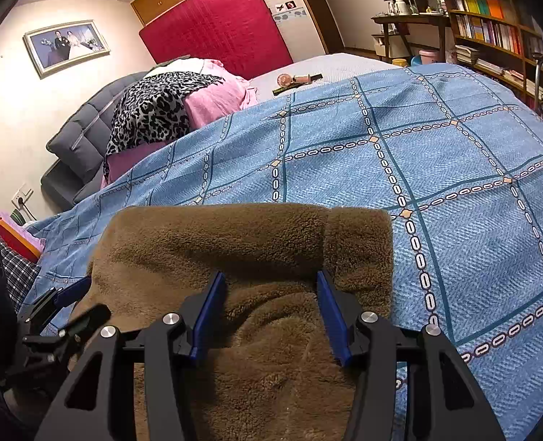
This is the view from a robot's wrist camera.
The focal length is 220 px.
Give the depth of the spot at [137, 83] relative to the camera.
Approximately 985mm.
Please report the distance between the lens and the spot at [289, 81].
Approximately 1145mm.
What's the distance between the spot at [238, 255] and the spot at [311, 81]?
Approximately 1329mm.
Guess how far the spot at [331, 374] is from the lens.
Approximately 65mm.
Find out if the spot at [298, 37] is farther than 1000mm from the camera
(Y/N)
Y.
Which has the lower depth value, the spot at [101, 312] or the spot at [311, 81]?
The spot at [101, 312].
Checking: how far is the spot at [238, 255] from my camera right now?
Approximately 115mm.
